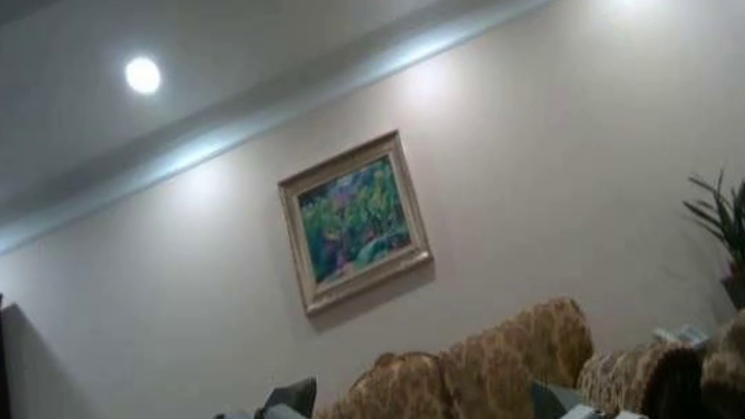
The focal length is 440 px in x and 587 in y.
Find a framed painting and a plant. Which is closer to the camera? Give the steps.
Framed painting: pixel (355, 220), depth ≈ 278.4 cm
Plant: pixel (737, 219), depth ≈ 238.9 cm
Comparison: 238.9 < 278.4
Answer: plant
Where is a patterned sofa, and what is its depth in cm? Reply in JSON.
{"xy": [471, 377], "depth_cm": 225.7}
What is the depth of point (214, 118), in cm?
290.6
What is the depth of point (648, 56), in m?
2.88
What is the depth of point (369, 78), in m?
2.95
